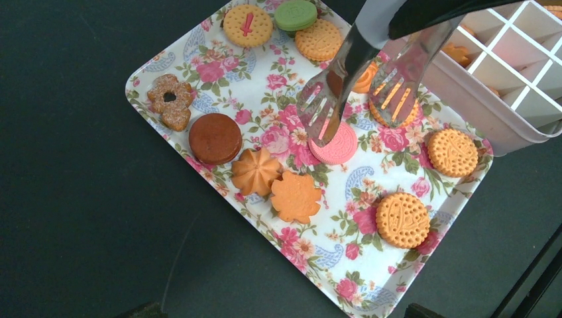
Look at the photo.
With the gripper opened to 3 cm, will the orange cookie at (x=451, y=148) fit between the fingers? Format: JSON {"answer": false}
